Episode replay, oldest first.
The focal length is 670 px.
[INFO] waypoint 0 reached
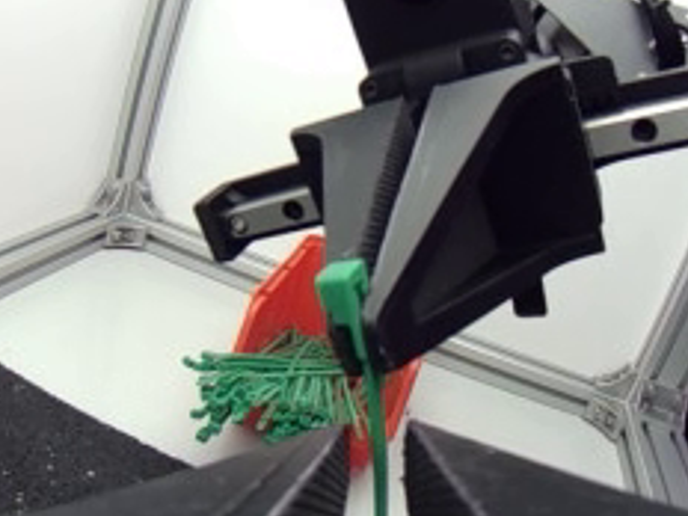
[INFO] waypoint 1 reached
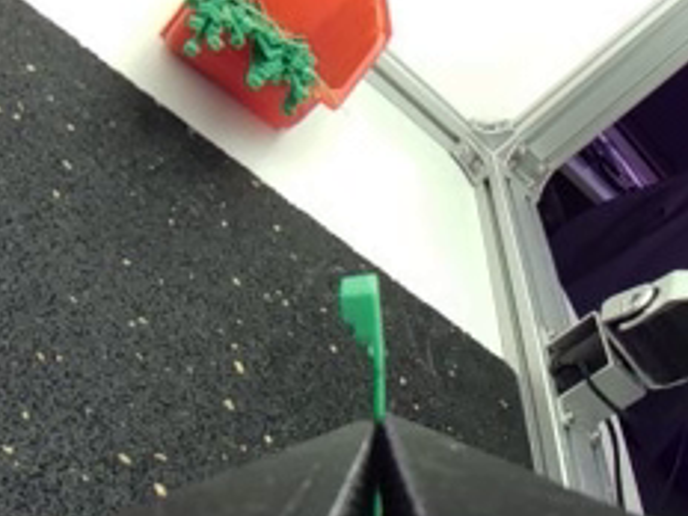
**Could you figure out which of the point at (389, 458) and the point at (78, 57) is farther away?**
the point at (78, 57)

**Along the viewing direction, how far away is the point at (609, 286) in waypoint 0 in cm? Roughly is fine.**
76 centimetres

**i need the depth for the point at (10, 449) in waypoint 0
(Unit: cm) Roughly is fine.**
43 centimetres

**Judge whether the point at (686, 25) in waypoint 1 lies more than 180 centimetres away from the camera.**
no

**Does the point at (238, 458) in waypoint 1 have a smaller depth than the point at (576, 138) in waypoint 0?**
no

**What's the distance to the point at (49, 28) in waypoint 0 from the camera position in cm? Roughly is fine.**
61 centimetres

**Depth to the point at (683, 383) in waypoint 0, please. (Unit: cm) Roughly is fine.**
73 centimetres

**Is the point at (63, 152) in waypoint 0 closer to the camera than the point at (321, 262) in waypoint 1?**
no

